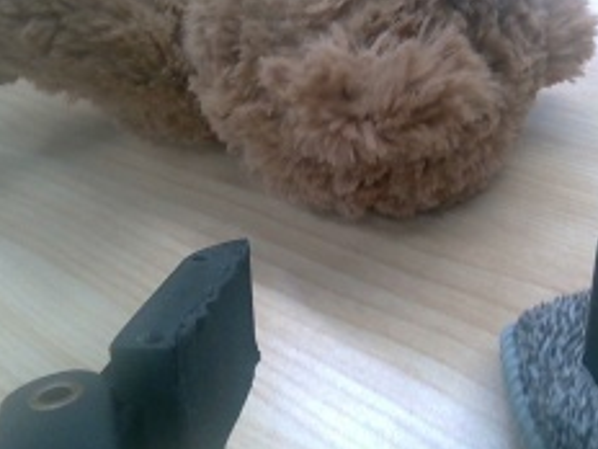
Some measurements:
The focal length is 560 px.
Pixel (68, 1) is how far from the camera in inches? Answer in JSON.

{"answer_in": 9}

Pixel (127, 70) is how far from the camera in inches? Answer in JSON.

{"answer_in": 10}

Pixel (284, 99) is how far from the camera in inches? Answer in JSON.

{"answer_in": 7}

